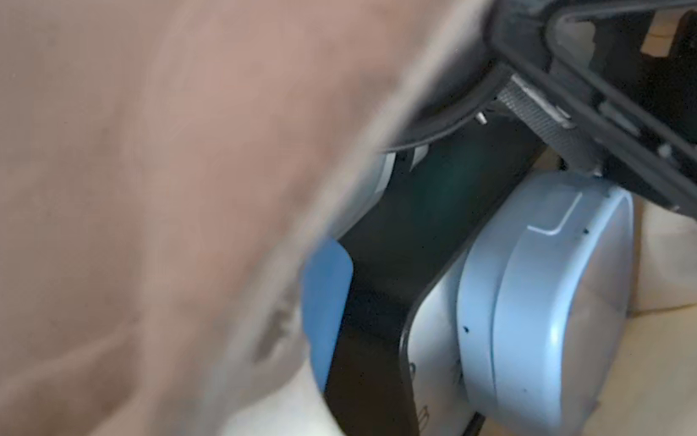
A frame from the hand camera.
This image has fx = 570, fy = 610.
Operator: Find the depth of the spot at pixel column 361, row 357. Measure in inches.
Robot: 8.0
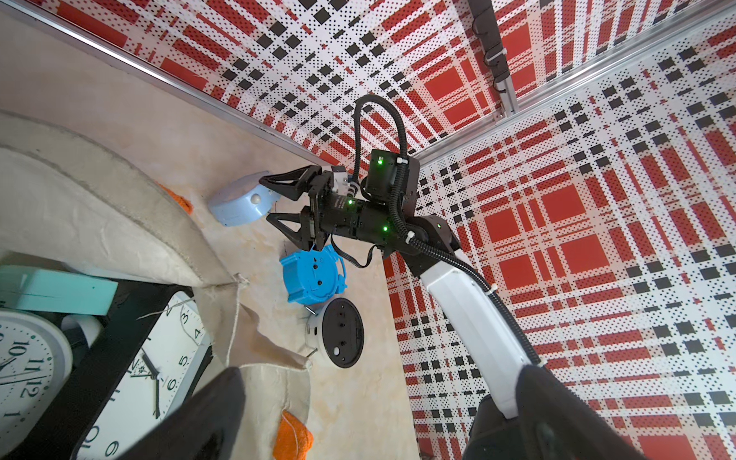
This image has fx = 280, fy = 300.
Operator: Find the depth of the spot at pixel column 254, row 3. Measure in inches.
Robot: 16.4
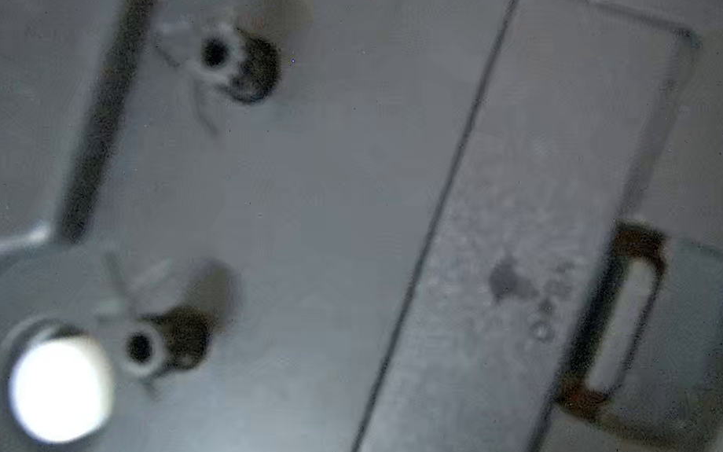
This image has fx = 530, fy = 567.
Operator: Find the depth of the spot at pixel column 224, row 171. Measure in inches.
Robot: 2.6
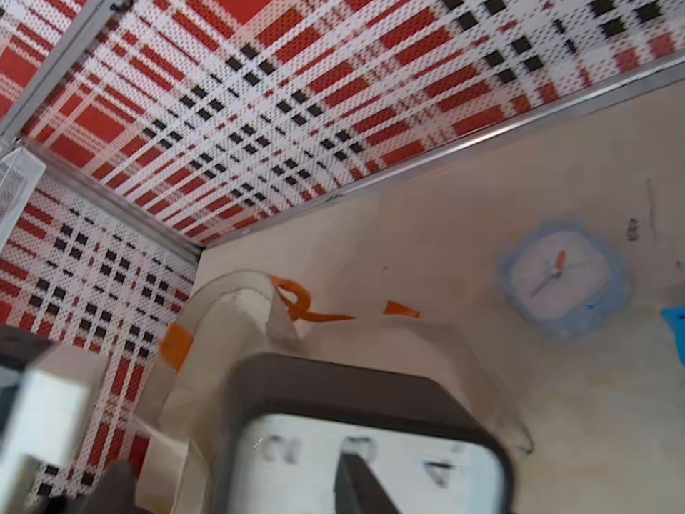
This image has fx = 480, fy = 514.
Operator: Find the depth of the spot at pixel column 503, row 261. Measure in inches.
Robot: 23.2
